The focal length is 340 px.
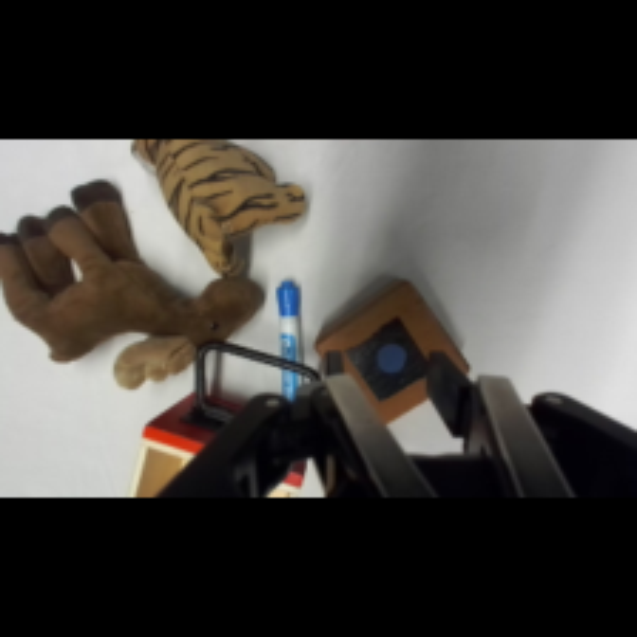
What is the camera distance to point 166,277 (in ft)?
0.99

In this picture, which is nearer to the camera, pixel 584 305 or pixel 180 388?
pixel 584 305

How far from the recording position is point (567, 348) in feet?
0.93

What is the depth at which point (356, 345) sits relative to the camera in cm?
25.8

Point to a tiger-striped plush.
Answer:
[220,191]

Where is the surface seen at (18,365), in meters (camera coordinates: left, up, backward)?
(0.289, -0.041, -0.329)

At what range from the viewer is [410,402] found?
260mm

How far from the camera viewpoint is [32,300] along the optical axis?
0.27m

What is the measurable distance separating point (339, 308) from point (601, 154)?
0.23m

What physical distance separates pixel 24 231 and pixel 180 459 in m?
0.23

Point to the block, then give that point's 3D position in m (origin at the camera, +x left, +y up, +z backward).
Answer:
(385, 356), at (-0.049, -0.026, -0.257)

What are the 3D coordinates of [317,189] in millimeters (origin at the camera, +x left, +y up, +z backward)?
(2, 109, -279)

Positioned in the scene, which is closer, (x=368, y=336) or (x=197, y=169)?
(x=197, y=169)

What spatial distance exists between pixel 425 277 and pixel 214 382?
0.677 feet

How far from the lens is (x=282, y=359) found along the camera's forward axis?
268 mm

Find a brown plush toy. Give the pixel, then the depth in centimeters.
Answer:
(100, 291), 25.5 centimeters

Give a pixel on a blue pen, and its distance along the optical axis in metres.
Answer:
[288, 319], 0.285 metres

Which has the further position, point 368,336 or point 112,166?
point 112,166

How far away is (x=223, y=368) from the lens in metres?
0.31

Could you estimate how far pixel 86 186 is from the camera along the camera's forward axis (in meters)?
0.28

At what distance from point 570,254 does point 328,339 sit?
20.2cm
